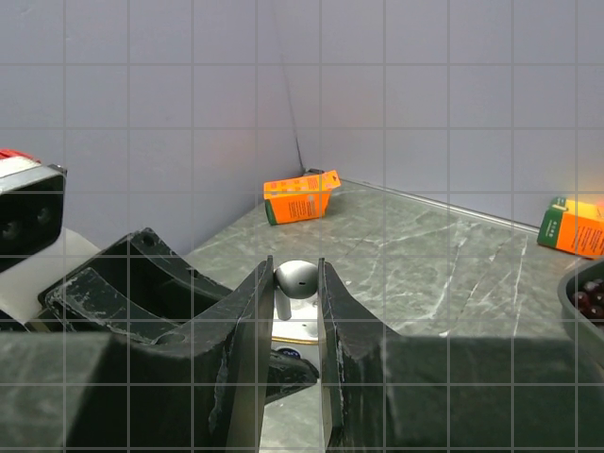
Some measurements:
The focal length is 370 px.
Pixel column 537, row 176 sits 26.0in from the camera.
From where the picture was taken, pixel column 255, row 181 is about 35.7in away.
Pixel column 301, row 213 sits 31.3in from the camera.
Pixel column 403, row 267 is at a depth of 25.5in.
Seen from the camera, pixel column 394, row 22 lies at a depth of 26.3in.
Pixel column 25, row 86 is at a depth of 20.1in.
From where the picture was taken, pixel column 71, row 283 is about 6.3in away.
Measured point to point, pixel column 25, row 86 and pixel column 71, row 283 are 19.8in apart.
